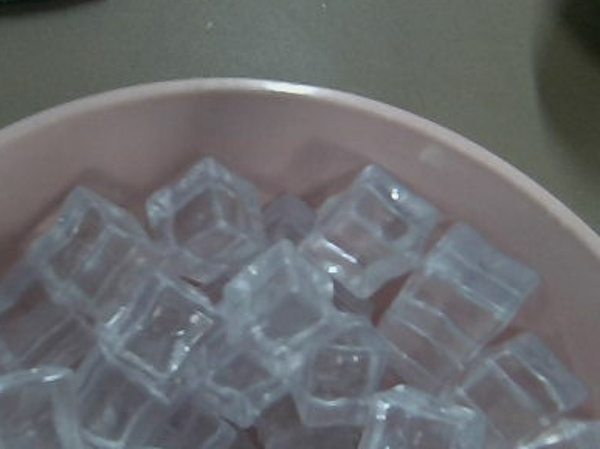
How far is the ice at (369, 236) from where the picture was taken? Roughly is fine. About 173 mm.
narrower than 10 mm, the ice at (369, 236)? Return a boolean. False
